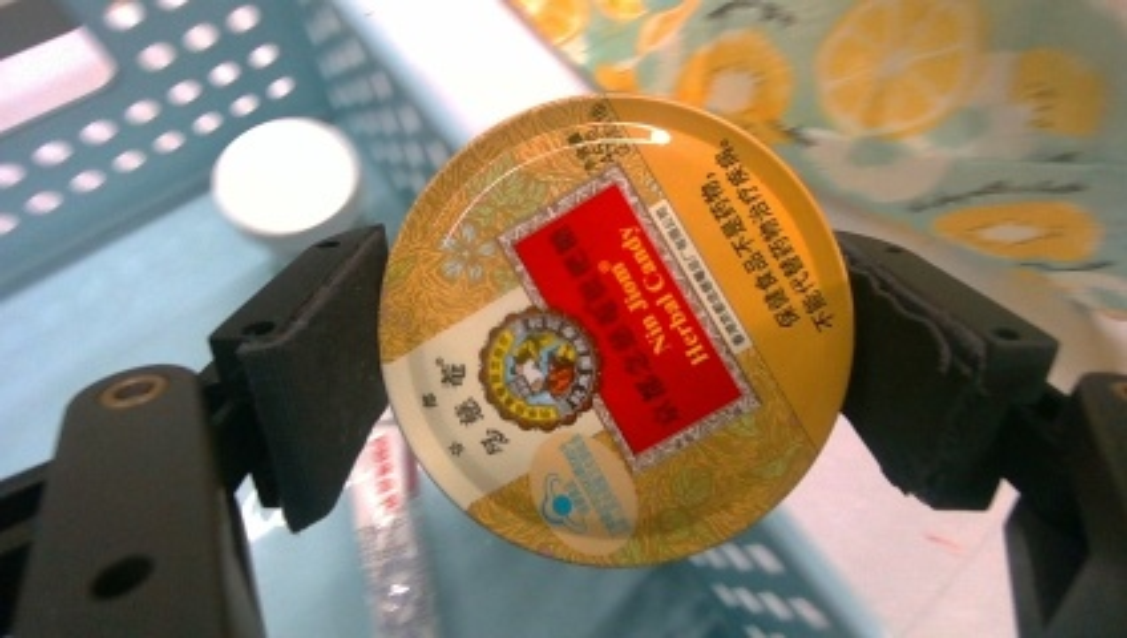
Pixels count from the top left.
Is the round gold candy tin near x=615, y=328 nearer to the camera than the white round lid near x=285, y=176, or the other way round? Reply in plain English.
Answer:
Weighing the white round lid near x=285, y=176 against the round gold candy tin near x=615, y=328 for camera distance, the nearer is the round gold candy tin.
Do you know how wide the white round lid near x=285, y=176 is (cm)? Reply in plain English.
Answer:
In reality, the white round lid near x=285, y=176 is 4.1 cm wide.
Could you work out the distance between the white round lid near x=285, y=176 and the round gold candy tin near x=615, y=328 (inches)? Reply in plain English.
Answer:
From the white round lid near x=285, y=176 to the round gold candy tin near x=615, y=328 it is 5.3 in.
